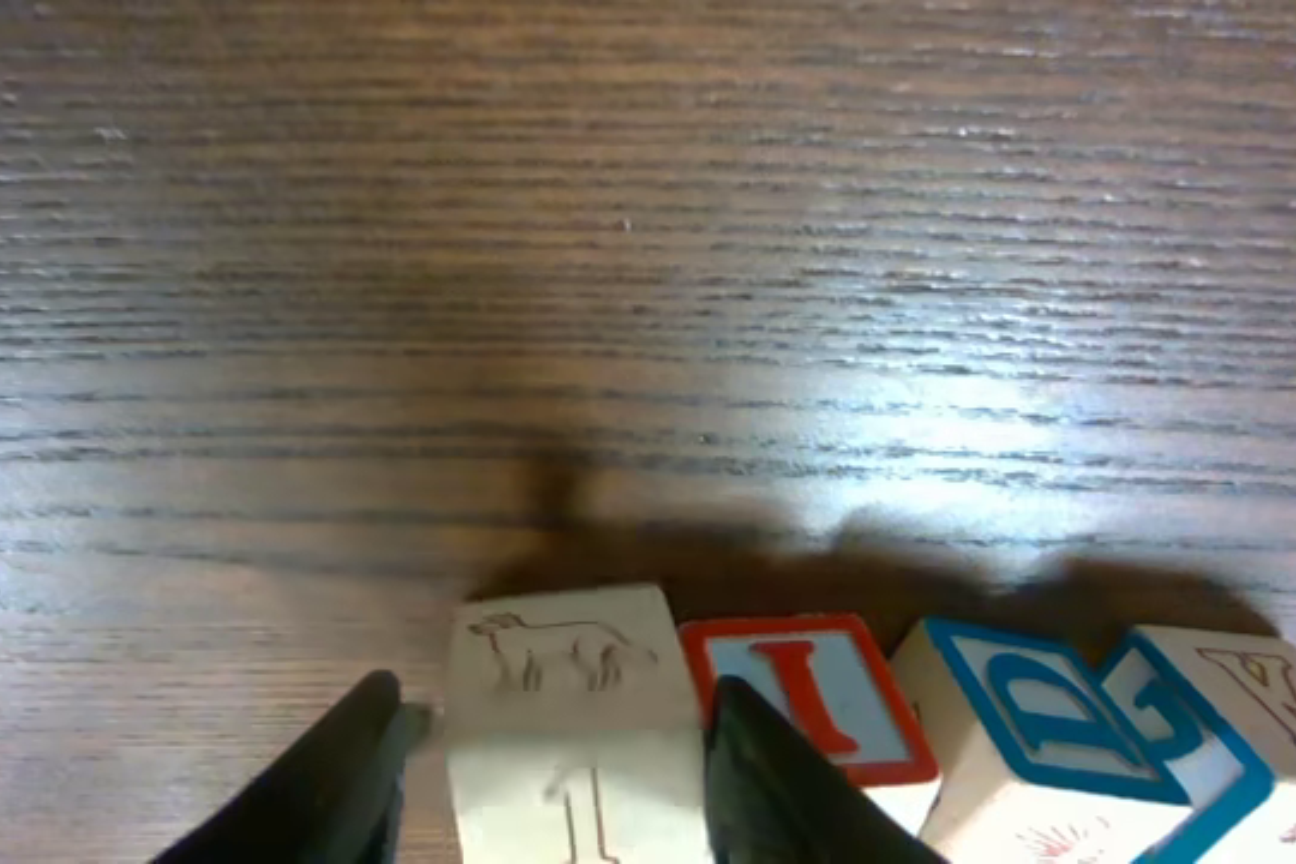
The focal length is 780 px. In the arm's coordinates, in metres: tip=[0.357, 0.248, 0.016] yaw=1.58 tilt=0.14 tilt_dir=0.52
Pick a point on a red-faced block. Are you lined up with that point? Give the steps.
Red-faced block: at (807, 658)
Where the gripper would land: (550, 715)
Gap right in the picture ~ 0.037 m
Gap up in the picture ~ -0.005 m, after correcting for the viewing angle (in raw pixels, the point is above the landing spot)
Picture right, in the arm's axes = (cos(yaw), sin(yaw)) = (cos(1.58), sin(1.58)) = (-0.009, 1.000)
Picture up, in the arm's axes = (-sin(yaw), cos(yaw)) = (-1.000, -0.009)
Move = gap right * picture right + gap up * picture up = 0.037 * (-0.009, 1.000) + (-0.005) * (-1.000, -0.009) = (0.005, 0.037) m
New position = tip + move = (0.357, 0.248) + (0.005, 0.037) = (0.362, 0.285) m
Length of the move = sqrt(0.005**2 + 0.037**2) = 0.037 m
Lined up (within 0.02 m)? 0.037 >= 0.02, so no
